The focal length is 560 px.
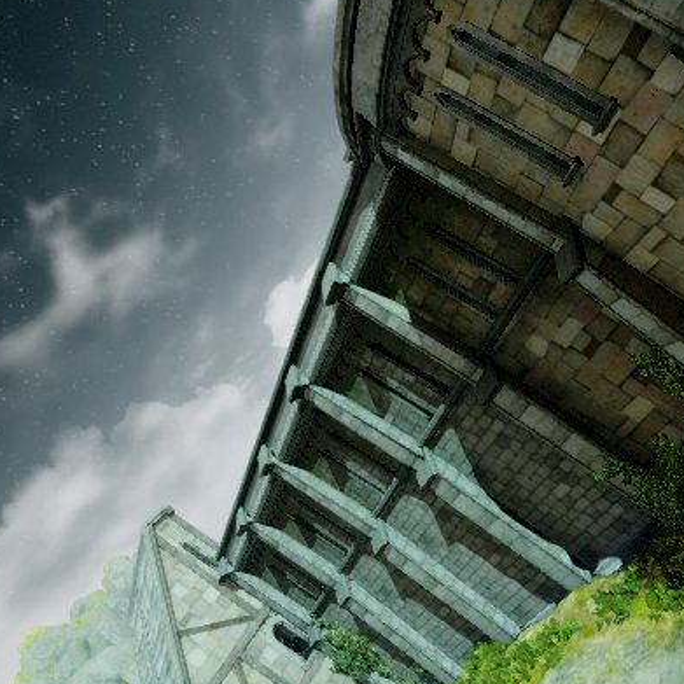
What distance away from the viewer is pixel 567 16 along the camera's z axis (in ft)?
23.7

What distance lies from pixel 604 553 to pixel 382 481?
6.56m

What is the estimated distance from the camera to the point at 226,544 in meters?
22.5

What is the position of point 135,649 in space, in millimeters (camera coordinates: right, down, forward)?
(-9836, 14939, 27547)

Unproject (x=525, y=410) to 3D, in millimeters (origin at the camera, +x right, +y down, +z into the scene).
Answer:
(4318, 1602, 12618)

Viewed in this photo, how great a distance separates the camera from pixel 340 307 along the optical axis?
1434cm

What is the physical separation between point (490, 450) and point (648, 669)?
19.4 feet

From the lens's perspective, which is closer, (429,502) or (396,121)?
(396,121)

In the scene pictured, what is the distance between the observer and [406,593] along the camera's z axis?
18.5m

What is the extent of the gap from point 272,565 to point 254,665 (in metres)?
3.59

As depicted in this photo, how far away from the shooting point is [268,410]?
17516 millimetres

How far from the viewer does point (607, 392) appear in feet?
39.0

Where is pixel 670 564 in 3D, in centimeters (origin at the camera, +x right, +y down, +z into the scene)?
(689, 465, 1086)

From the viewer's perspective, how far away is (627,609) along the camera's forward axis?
11394 mm

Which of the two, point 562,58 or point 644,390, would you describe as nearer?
point 562,58

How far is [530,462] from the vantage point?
1370 cm

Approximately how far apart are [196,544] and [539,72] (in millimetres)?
22107

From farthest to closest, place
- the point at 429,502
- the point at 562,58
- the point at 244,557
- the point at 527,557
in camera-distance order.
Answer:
the point at 244,557 → the point at 429,502 → the point at 527,557 → the point at 562,58

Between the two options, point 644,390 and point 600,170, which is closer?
point 600,170

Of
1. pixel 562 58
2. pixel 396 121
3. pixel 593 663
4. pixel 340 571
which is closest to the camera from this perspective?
pixel 562 58

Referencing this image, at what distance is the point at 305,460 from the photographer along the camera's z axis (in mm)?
18173

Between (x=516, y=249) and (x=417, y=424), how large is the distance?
5.76 meters

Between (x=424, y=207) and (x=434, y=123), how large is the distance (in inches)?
117
